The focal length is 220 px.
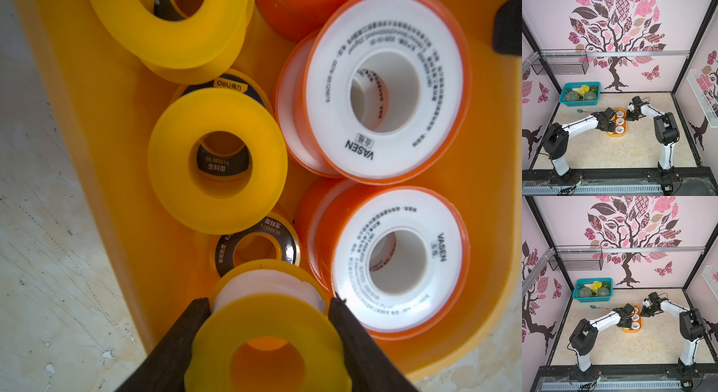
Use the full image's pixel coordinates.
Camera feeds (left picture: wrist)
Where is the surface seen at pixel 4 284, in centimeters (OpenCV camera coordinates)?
(-15.1, 4.8, 13.2)

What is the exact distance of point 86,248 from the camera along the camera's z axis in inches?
5.30

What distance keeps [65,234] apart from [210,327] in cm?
11.9

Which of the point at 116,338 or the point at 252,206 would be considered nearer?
the point at 252,206

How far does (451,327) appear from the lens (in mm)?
108

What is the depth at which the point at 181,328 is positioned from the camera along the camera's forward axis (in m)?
0.08

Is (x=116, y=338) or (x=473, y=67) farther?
(x=116, y=338)

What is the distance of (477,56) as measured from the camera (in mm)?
91

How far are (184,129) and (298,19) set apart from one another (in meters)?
0.07

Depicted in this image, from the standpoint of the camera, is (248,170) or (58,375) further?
(58,375)

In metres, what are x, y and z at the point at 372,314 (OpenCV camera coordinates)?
(0.053, 0.053, 0.106)

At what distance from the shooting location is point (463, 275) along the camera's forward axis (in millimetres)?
106

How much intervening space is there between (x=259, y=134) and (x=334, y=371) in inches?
3.23

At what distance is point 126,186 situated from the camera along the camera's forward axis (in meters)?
0.08

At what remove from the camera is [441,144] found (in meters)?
0.09

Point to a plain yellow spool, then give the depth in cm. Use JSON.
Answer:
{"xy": [267, 316], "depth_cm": 6.9}

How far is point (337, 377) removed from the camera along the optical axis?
0.236 ft
